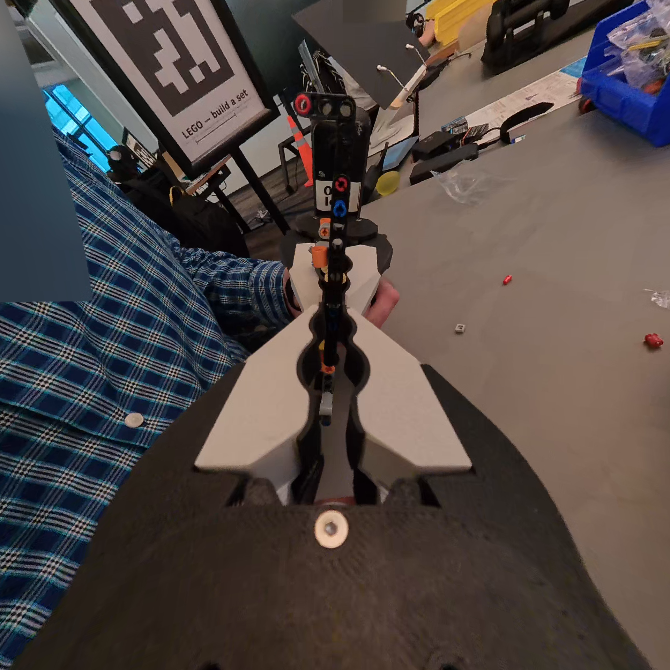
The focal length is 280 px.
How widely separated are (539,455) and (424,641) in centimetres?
21.4

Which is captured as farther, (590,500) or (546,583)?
(590,500)

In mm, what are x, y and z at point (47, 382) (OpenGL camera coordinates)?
(-168, -28, -165)

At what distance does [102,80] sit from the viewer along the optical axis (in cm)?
381.9

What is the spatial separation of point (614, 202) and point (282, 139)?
497.2cm

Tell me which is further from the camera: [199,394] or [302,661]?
[199,394]

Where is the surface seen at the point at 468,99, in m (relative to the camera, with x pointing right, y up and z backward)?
(0.379, 0.669, -0.800)

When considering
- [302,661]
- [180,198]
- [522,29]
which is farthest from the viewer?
[180,198]

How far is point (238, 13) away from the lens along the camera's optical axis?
265.5 cm

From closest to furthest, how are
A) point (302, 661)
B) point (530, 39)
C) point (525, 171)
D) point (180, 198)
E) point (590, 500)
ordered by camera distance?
1. point (302, 661)
2. point (590, 500)
3. point (525, 171)
4. point (530, 39)
5. point (180, 198)

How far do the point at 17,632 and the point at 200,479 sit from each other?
19.7 cm

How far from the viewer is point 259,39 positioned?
2.752 m

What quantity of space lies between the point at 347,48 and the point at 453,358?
0.858 meters

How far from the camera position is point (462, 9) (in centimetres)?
120.7

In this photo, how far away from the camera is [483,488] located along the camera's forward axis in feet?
0.196

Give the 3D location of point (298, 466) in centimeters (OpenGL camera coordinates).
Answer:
(-0.9, -3.3, -7.1)

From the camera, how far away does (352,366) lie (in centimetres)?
10.6

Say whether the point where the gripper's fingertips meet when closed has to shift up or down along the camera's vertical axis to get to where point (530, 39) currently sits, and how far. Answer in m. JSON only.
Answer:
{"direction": "up", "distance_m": 0.808}

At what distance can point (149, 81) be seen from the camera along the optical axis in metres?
0.479

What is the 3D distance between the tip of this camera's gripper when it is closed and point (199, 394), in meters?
0.159

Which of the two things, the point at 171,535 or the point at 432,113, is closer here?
the point at 171,535

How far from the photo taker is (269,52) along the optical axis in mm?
2800

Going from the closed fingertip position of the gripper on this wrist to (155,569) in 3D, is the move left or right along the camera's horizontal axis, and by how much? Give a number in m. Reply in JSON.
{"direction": "left", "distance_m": 0.029}

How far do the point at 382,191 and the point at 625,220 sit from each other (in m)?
0.448

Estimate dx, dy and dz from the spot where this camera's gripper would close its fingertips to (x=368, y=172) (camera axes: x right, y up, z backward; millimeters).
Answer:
(76, 351, -483)

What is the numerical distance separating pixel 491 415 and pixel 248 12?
402.9 cm

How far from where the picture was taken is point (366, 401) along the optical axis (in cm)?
8.0
